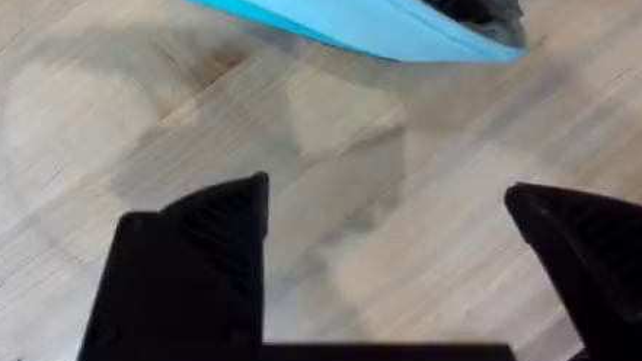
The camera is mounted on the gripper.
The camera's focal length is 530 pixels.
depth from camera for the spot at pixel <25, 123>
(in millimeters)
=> 330 mm
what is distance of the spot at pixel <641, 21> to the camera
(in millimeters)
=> 445 mm
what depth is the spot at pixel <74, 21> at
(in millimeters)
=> 329 mm
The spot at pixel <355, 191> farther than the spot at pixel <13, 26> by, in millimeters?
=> 79 mm
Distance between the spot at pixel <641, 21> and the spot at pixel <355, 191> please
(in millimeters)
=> 269 mm
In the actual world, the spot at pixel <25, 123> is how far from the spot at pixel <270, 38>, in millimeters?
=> 173 mm
